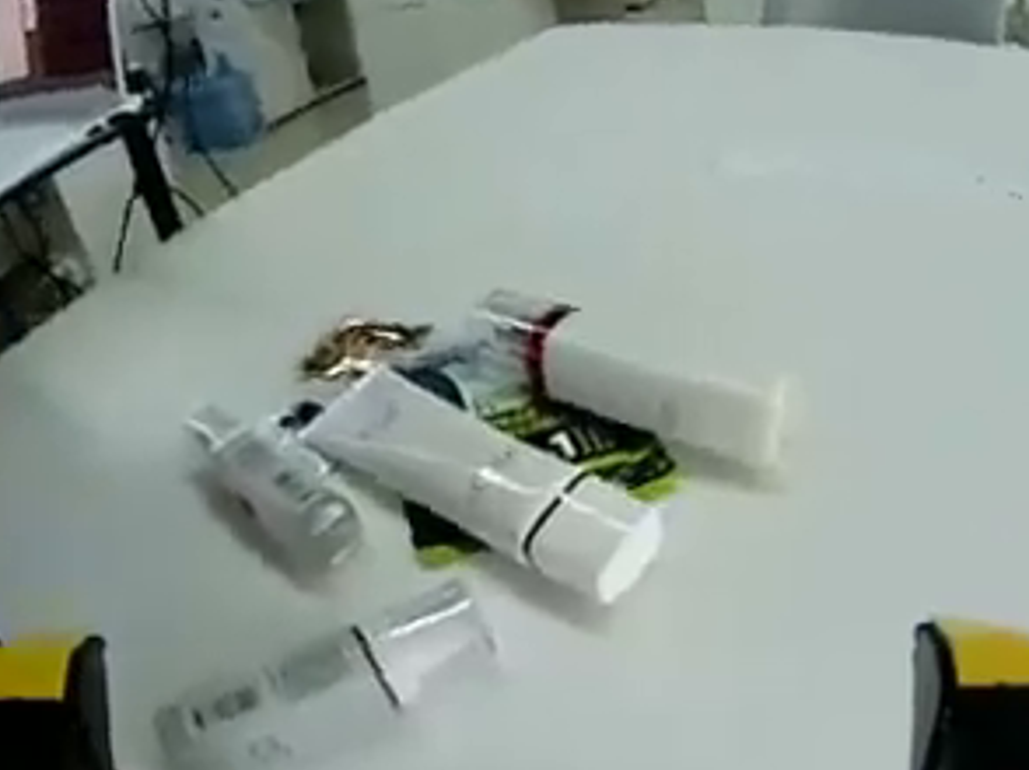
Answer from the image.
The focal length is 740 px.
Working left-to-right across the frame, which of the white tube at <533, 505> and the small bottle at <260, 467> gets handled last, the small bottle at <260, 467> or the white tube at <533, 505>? the white tube
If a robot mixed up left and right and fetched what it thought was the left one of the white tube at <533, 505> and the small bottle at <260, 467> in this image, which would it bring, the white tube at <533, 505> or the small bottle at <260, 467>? the white tube
